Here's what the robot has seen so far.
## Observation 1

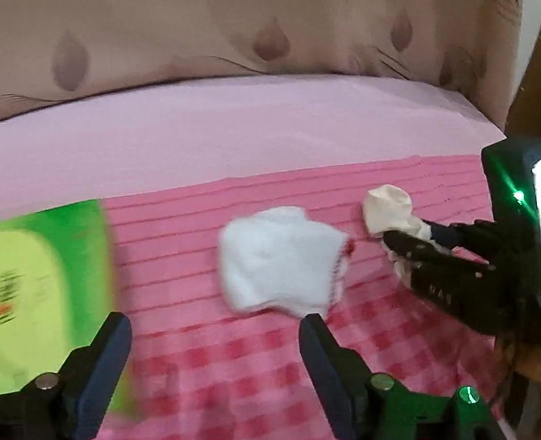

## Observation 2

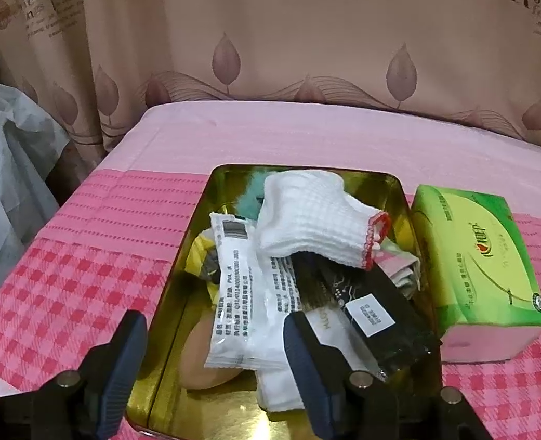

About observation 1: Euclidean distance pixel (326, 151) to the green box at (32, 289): 306 millimetres
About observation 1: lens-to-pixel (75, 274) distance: 143 millimetres
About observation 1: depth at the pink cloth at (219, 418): 163 millimetres
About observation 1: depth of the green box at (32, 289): 130 millimetres
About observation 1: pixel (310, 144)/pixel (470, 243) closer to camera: Pixel (470, 243)
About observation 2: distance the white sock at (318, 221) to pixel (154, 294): 156 millimetres
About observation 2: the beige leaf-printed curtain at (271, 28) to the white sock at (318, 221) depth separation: 264 millimetres
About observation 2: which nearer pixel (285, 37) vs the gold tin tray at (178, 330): The gold tin tray at (178, 330)
